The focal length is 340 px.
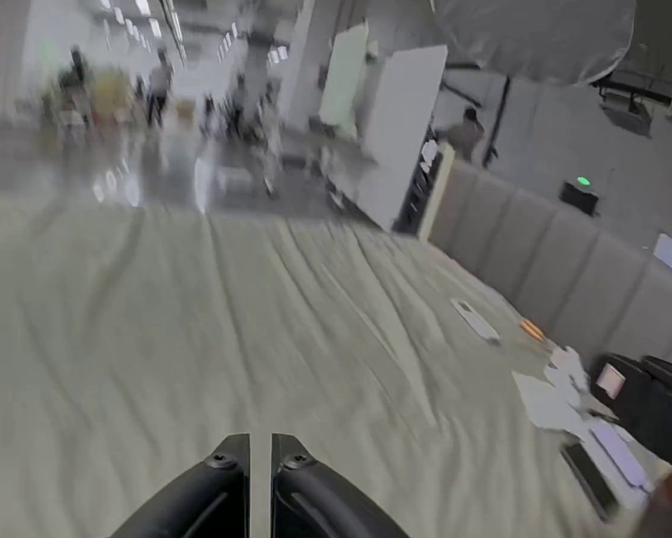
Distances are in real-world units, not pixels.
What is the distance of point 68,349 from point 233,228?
59.7 centimetres

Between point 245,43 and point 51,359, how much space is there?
751.1cm

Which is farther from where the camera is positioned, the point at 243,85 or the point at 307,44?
the point at 243,85

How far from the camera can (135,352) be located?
37.6 cm

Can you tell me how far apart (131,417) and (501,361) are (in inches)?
27.29

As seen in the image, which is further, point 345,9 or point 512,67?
point 345,9

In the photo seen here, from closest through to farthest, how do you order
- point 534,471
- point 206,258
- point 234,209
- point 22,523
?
point 22,523
point 534,471
point 206,258
point 234,209

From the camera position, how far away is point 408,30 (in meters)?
5.823

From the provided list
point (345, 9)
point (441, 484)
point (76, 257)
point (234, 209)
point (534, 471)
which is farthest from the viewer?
point (345, 9)

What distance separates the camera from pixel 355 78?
11.938 ft

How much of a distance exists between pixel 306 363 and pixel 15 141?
5698 millimetres

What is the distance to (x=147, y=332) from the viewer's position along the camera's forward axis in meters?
0.418

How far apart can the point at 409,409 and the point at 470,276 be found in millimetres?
763

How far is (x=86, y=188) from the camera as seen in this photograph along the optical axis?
7.496 feet

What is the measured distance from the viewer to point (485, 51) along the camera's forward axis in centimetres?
113.9

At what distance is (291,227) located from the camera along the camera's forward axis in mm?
1022

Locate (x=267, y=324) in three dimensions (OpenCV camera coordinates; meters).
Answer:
(-0.108, 0.090, 0.535)

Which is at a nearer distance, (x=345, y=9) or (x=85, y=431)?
(x=85, y=431)

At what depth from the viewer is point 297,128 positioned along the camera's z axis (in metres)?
3.276

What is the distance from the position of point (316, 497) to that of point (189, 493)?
30 millimetres

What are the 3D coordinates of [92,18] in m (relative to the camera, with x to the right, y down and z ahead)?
(-4.389, -5.152, 4.305)

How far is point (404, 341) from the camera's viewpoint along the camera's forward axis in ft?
2.053

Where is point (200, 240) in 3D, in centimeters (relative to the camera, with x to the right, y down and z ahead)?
(-31.3, -7.1, 74.7)
